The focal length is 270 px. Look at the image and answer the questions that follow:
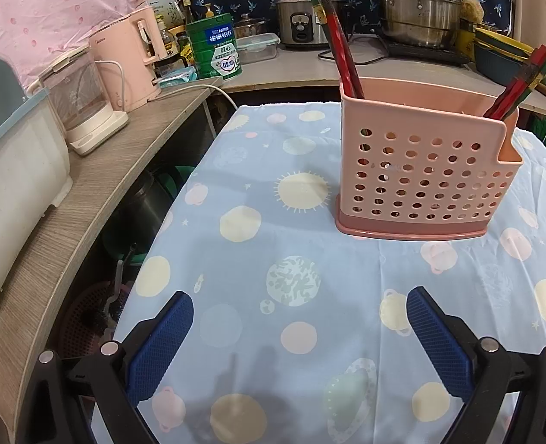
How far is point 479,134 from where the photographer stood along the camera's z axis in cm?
15.0

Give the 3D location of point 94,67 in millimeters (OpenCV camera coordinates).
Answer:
(-430, -348, 436)

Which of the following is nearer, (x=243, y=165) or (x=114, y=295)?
(x=243, y=165)

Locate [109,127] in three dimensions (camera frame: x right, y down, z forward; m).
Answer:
(-0.349, -0.191, 0.456)

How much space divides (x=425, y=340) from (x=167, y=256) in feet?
0.89

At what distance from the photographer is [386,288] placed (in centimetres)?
22.4

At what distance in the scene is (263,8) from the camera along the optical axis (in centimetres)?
87.8

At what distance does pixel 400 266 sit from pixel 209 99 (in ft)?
2.08

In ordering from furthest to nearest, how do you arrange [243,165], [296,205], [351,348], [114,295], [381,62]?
[381,62] > [114,295] > [243,165] > [296,205] > [351,348]

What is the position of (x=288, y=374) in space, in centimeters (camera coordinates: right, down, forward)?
(1.0, 12.4, 19.1)

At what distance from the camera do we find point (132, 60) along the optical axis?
485 millimetres

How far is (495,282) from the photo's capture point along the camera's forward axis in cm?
19.4

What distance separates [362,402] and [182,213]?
29.0 cm

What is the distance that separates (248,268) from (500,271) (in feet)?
0.88

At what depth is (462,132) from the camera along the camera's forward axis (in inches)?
6.06

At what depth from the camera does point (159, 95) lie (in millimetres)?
593

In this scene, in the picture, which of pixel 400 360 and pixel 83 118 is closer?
pixel 400 360

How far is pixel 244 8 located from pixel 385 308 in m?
1.25

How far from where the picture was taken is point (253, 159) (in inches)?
14.77

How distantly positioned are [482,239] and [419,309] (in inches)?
8.72

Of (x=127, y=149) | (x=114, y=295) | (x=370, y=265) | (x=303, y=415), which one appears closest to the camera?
(x=303, y=415)

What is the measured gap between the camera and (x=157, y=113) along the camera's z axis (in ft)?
1.62

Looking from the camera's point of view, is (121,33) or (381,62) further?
(381,62)
